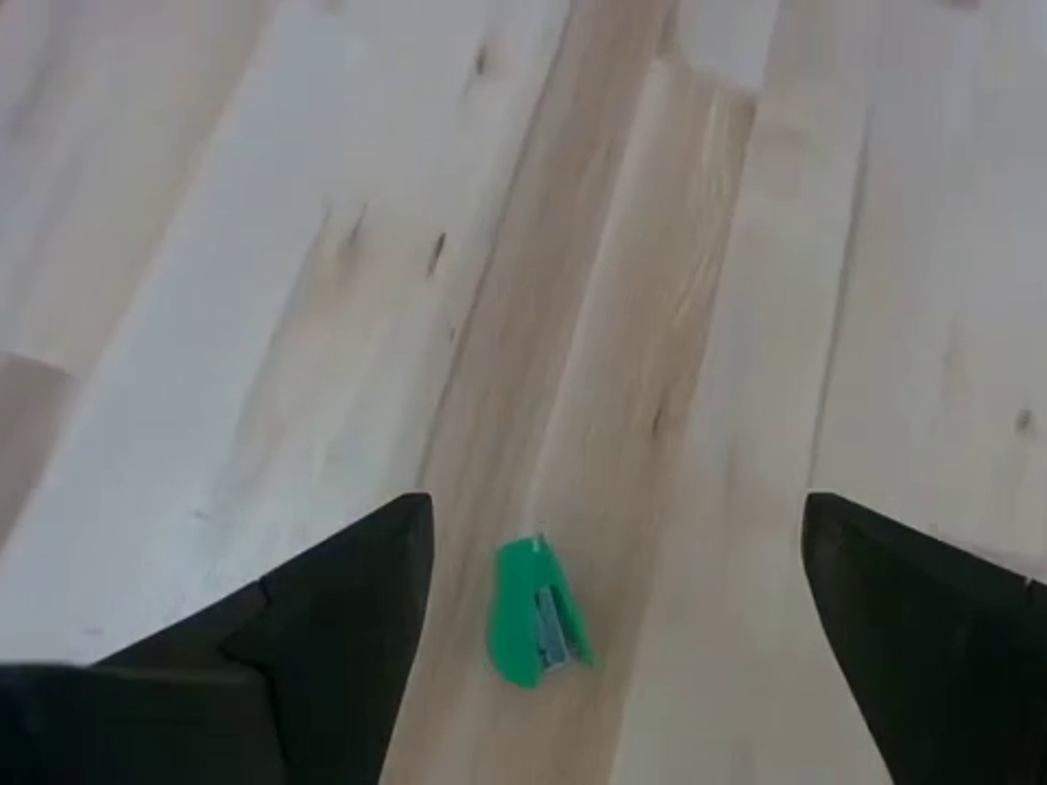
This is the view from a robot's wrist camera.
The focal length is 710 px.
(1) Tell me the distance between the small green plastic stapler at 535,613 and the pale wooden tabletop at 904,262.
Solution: Looks like 18.7 centimeters.
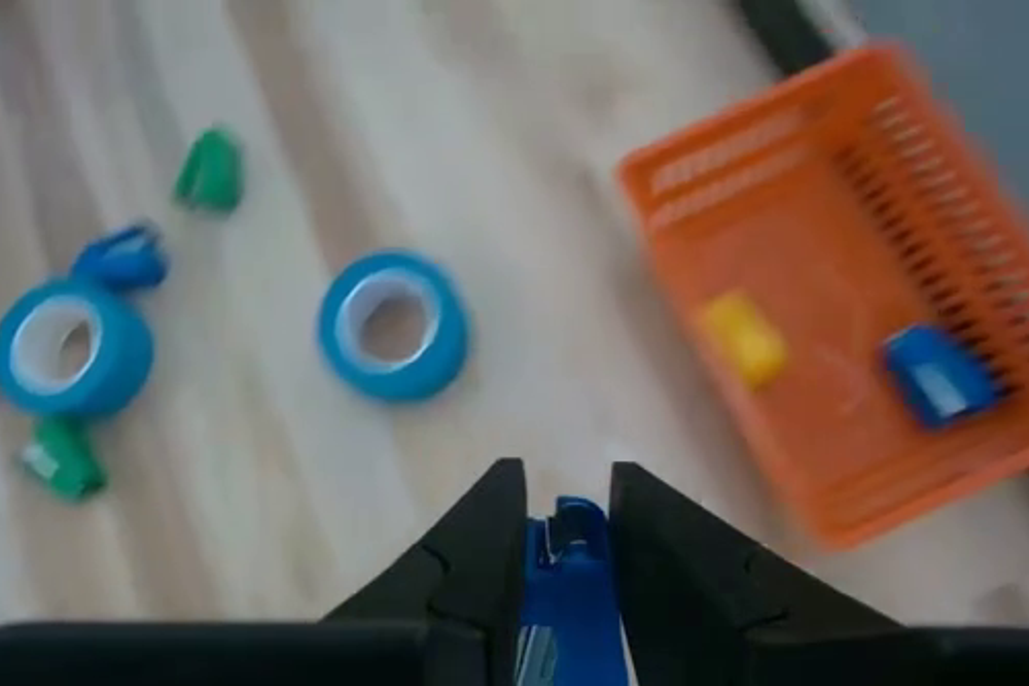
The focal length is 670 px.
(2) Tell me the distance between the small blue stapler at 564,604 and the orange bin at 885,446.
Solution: Looks like 21.6 centimeters.
